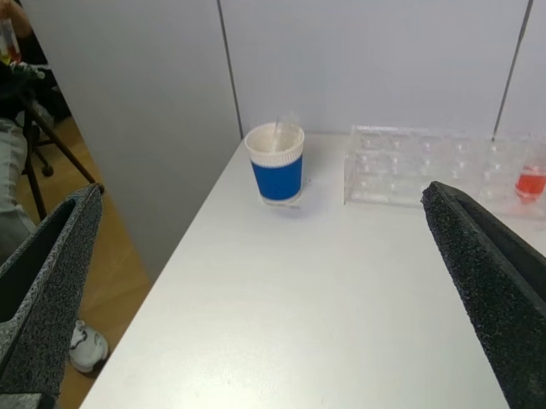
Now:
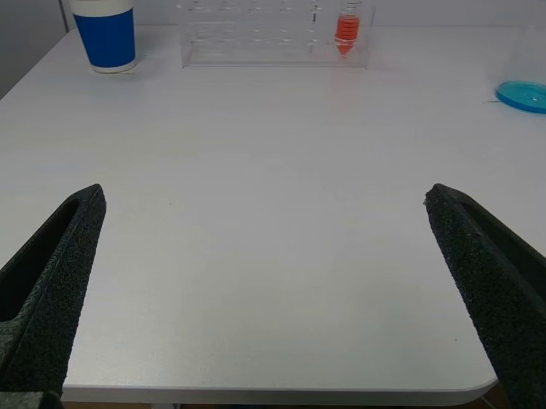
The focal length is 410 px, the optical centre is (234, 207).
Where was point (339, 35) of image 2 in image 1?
[520, 187]
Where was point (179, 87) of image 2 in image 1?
[339, 233]
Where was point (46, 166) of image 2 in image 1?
[218, 324]
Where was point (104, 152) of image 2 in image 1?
[266, 316]
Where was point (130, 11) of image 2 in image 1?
[299, 159]
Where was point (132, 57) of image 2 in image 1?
[298, 189]
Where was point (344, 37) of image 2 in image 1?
[526, 189]
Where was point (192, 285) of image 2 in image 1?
out of view
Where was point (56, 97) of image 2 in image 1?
[229, 231]
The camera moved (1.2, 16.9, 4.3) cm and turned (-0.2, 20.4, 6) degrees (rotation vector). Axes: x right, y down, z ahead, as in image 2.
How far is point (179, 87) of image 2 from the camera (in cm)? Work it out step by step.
Same point in image 1: (339, 233)
Lens distortion: small
With the camera's turn undone = (339, 233) rotated by (0.2, -20.4, -6) degrees = (193, 228)
Parallax in y = 228 - 87 = 141 px
Pixels from centre = 228 - 207 = 21 px
Depth = (focal length · move down - pixels from centre · move ahead) / parallax = (410 · 16.9 - 21 · 4.3) / 141 = (6929 - 90.3) / 141 = 6838.7 / 141 = 48.5 cm
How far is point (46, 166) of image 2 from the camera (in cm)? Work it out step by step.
Same point in image 1: (218, 324)
Lens distortion: small
With the camera's turn undone = (218, 324) rotated by (0.2, -20.4, -6) degrees = (77, 341)
Parallax in y = 341 - 166 = 175 px
Pixels from centre = 341 - 207 = 134 px
Depth = (focal length · move down - pixels from centre · move ahead) / parallax = (410 · 16.9 - 134 · 4.3) / 175 = (6929 - 576.2) / 175 = 6352.8 / 175 = 36.3 cm
